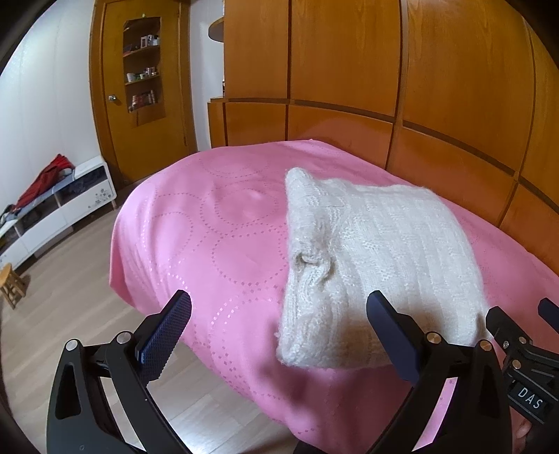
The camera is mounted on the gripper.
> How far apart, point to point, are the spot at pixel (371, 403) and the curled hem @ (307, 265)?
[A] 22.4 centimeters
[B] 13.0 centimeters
B
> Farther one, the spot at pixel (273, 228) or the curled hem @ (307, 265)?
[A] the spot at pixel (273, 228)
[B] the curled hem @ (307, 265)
A
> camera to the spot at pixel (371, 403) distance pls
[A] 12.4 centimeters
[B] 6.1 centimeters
A
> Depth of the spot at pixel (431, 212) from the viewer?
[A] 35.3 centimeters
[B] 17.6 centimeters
B
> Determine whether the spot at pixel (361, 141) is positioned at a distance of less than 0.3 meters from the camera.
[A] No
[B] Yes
A
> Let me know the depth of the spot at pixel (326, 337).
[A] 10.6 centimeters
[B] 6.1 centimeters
A
